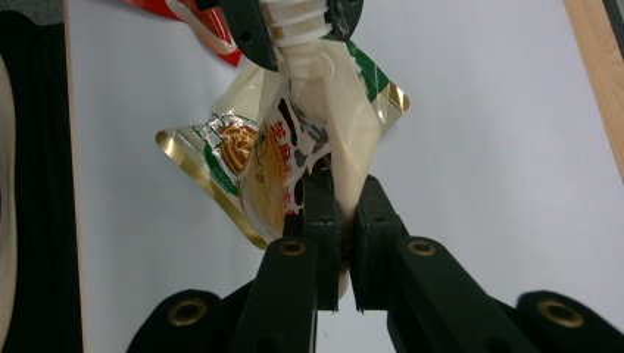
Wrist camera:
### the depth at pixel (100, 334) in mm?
It's roughly 222 millimeters from the lens.

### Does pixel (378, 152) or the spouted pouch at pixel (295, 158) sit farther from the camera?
Pixel (378, 152) is the farther one.

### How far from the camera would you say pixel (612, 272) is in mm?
Looks like 300 millimeters.

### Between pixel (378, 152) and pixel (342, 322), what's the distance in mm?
I get 145 millimeters.

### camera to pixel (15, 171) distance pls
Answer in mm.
I'd say 256 millimeters.

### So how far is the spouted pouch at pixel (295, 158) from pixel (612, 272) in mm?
They're about 362 millimeters apart.

